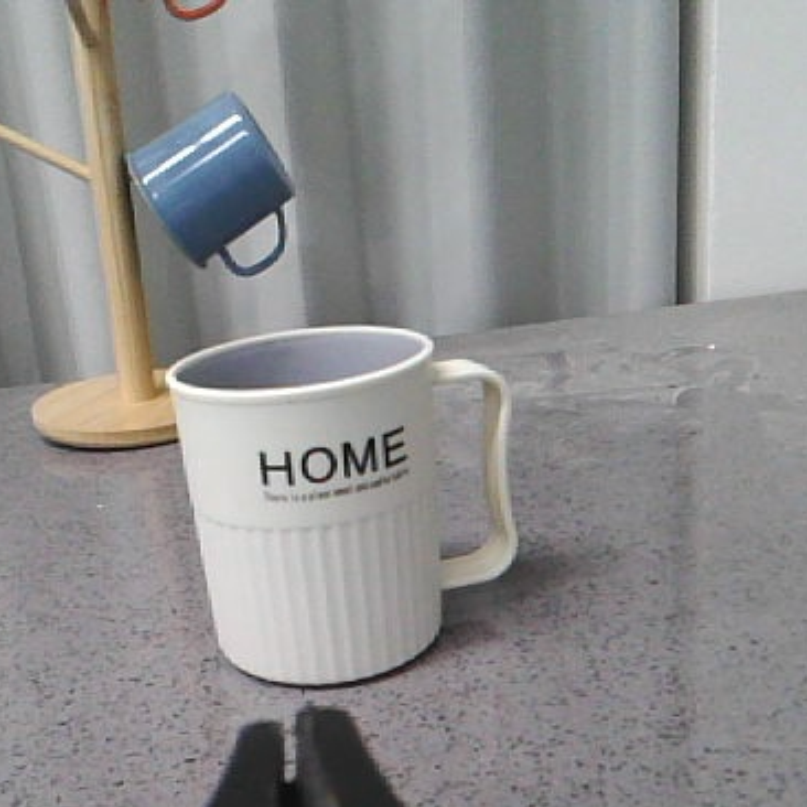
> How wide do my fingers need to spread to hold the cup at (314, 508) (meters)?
Just about 0.104 meters.
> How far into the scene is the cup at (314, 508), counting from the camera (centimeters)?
About 31.2 centimeters from the camera.
